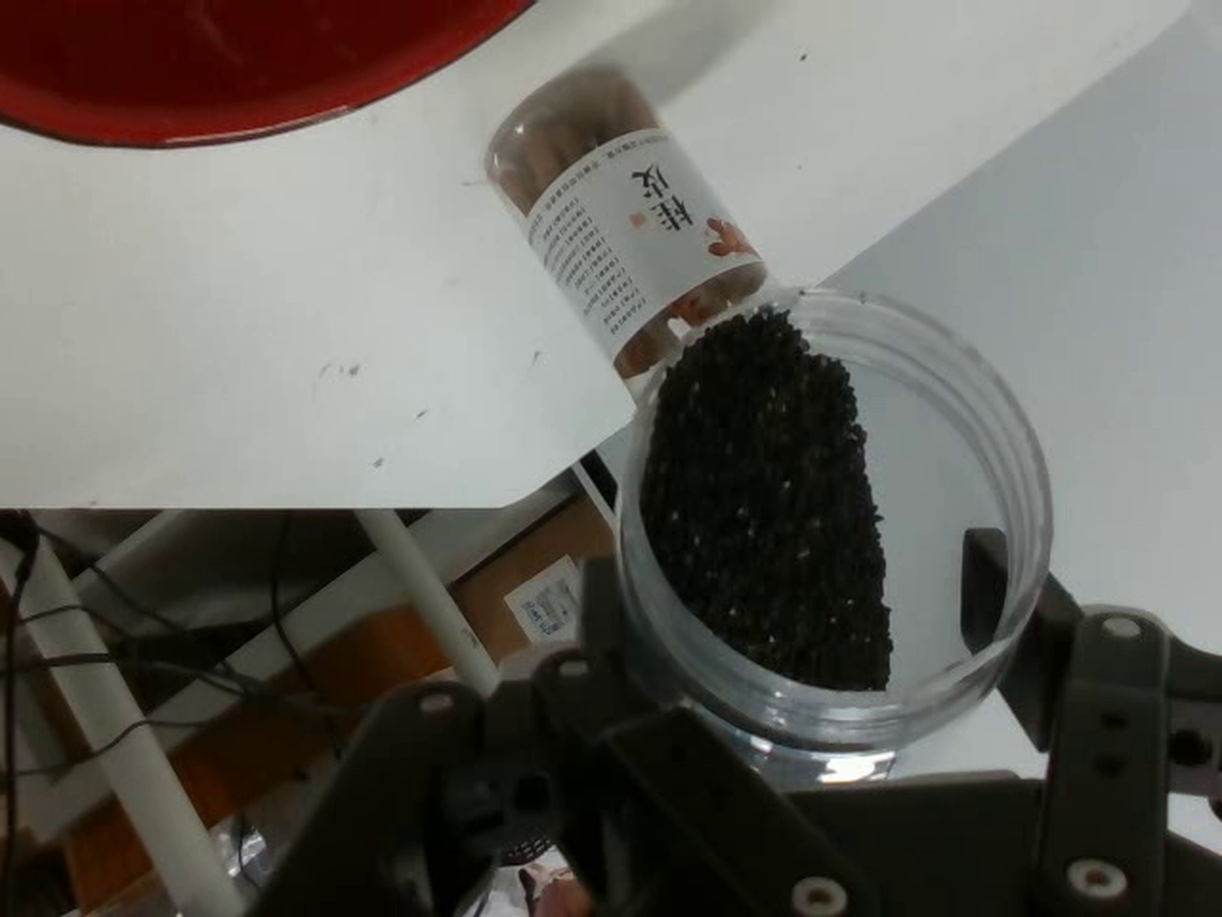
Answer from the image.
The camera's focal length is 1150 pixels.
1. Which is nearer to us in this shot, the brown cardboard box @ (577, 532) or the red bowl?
the red bowl
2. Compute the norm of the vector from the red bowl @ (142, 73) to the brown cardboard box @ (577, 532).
124.8 cm
